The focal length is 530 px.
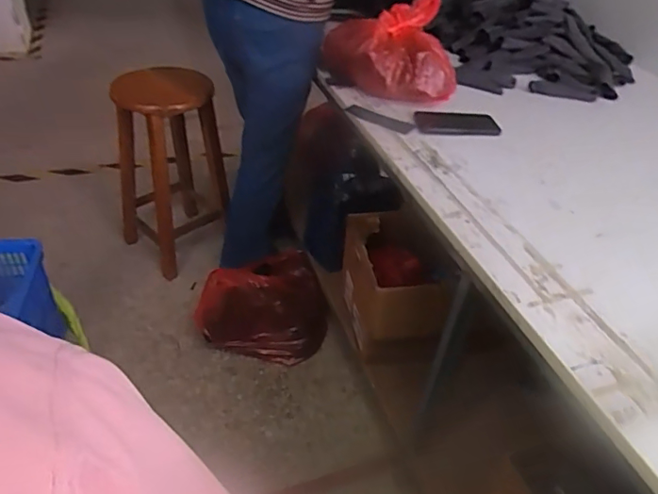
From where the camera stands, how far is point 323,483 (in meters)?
1.253

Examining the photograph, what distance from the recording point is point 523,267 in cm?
74.0

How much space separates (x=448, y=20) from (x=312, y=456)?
4.074 ft

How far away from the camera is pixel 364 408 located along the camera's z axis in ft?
4.847

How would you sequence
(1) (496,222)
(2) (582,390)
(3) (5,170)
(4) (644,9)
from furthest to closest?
(3) (5,170)
(4) (644,9)
(1) (496,222)
(2) (582,390)

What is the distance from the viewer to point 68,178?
243.6cm

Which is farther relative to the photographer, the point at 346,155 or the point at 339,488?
the point at 346,155

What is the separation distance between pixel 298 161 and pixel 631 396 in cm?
140.3

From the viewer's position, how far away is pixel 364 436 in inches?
57.04

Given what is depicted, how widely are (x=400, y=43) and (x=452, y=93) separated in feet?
0.545

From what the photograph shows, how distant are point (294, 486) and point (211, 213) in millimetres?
1016

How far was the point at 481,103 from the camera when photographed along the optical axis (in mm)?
1207

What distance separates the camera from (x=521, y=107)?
3.942 ft

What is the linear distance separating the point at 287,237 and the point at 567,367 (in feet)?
4.529

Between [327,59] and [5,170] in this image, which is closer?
[327,59]

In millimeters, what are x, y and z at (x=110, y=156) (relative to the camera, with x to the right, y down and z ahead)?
(-1031, -430, 2493)

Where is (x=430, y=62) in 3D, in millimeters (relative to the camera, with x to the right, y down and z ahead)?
(215, -391, 1118)

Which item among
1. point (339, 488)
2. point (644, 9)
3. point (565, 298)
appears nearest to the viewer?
point (565, 298)

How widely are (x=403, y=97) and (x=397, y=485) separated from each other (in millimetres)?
860

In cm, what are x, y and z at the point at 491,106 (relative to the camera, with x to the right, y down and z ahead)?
(37.1, -32.2, 120.5)

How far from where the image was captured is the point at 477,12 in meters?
1.431

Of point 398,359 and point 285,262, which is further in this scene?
point 285,262

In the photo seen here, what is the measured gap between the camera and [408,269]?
1.376 metres
